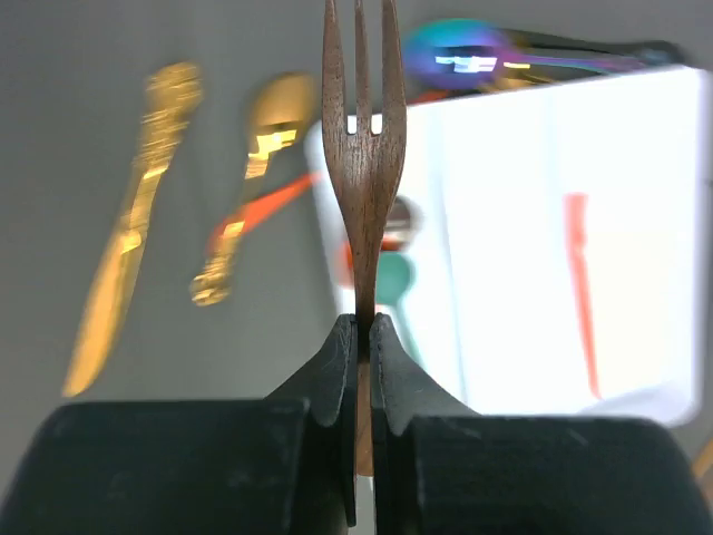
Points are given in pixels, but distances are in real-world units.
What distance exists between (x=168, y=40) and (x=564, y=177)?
0.918 feet

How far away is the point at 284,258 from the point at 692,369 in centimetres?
36.8

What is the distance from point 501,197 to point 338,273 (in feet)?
0.425

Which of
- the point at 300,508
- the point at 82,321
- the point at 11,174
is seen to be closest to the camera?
the point at 300,508

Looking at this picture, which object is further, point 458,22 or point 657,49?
point 657,49

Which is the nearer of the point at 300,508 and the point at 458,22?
the point at 300,508

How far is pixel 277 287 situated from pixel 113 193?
119 mm

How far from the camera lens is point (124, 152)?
0.268 m

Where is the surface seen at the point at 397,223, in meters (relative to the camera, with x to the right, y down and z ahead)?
(0.022, -0.029, 0.278)

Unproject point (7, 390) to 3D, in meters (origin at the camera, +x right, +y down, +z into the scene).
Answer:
(-0.235, 0.081, 0.285)

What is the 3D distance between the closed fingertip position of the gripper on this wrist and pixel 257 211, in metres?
0.166

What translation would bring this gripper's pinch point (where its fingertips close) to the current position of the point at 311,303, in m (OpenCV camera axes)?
(-0.037, 0.006, 0.160)

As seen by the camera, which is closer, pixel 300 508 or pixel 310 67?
pixel 300 508

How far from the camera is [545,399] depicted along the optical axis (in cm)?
35.6

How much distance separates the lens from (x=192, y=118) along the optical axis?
27.1 centimetres

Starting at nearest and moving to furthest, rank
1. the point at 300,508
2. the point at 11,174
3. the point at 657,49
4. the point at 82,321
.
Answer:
the point at 300,508, the point at 11,174, the point at 82,321, the point at 657,49

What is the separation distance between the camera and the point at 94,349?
0.289m

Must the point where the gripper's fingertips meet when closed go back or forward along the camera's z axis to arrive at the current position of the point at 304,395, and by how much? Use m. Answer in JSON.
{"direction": "back", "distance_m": 0.069}

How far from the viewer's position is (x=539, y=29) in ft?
0.977

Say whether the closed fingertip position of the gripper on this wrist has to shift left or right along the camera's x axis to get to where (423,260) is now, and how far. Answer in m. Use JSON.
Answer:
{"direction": "right", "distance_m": 0.043}

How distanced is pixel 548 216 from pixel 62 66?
1.087 feet

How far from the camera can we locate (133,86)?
262mm

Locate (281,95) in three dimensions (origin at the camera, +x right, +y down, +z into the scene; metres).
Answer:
(-0.051, -0.109, 0.272)

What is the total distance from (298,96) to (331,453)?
26.2cm

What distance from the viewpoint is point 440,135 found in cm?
29.3

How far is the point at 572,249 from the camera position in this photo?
329 millimetres

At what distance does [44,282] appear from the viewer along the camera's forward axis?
10.84 inches
